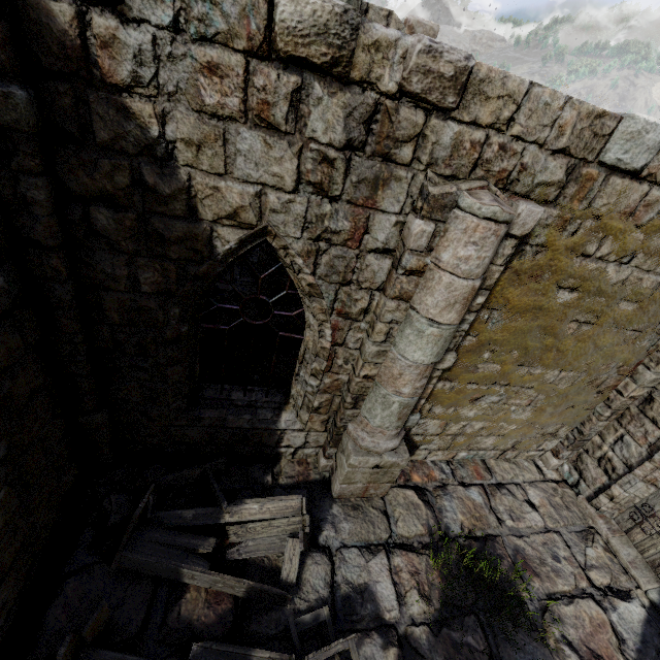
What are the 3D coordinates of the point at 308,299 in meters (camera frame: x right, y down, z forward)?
(-0.27, -0.39, 4.18)

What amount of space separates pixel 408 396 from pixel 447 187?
266 cm

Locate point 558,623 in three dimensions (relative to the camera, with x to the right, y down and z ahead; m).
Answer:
(3.39, 4.36, 4.90)

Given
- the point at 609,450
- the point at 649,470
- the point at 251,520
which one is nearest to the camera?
the point at 251,520

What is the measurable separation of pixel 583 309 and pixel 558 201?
6.43ft

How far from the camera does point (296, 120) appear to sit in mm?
2906

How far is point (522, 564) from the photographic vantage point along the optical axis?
5562mm

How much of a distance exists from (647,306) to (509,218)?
3550mm

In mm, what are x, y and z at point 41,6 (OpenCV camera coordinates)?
(-2001, -2244, 2291)

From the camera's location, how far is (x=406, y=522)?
18.5ft

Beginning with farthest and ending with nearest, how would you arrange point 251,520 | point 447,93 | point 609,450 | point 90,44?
point 609,450 > point 251,520 > point 447,93 > point 90,44

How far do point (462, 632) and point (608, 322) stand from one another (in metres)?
4.99

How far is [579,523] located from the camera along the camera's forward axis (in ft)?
21.3

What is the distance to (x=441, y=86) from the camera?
287 centimetres

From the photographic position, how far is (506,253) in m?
3.78

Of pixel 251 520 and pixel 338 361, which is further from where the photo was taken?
pixel 251 520

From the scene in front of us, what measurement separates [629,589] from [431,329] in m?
6.22

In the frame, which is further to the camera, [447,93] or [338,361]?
[338,361]

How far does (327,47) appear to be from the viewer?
8.52 ft

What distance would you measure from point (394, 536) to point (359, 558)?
0.72 metres

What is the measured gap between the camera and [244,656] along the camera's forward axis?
3.67 meters

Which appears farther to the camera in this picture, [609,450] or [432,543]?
[609,450]

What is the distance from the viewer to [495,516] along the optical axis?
6168mm
